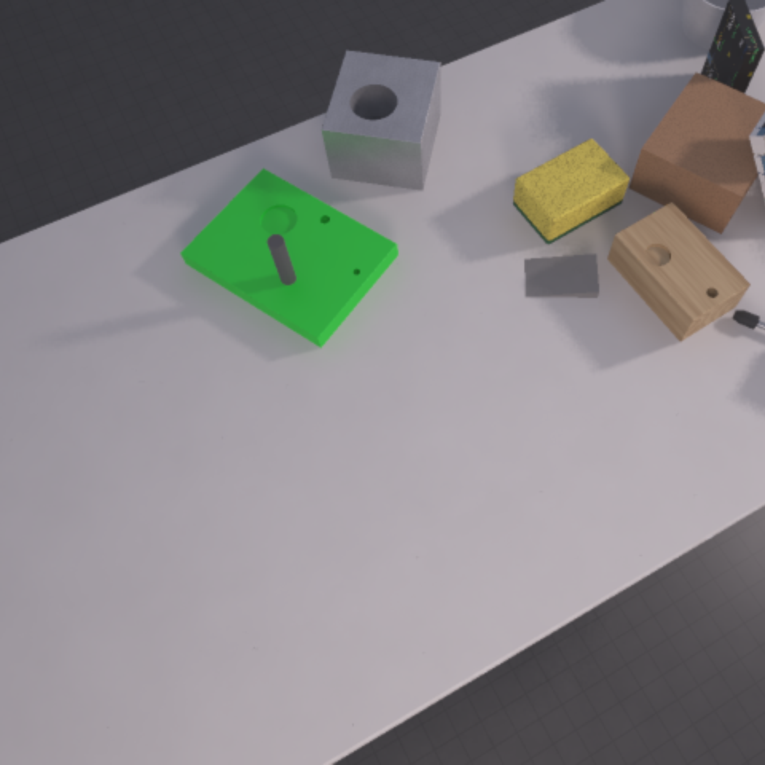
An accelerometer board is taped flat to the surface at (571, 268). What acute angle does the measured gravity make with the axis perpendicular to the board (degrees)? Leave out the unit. 9
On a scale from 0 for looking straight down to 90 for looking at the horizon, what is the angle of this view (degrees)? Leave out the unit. 25
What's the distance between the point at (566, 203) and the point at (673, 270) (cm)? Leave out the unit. 11.9
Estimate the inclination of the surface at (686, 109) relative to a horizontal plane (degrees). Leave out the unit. 0
